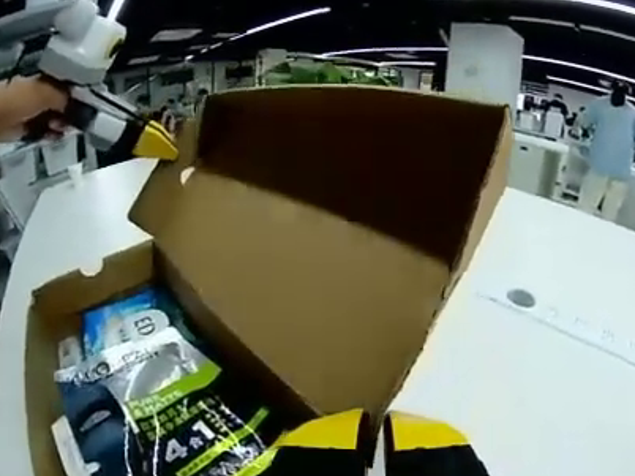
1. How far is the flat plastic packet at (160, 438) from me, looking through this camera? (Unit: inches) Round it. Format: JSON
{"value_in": 6}
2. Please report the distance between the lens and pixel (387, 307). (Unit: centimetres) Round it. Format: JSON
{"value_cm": 15}
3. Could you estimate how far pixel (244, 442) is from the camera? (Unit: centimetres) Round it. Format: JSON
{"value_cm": 15}
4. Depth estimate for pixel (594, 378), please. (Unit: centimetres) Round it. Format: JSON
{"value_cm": 22}
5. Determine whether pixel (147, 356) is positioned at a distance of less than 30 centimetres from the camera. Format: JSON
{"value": true}
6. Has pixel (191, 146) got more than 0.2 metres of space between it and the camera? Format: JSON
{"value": true}
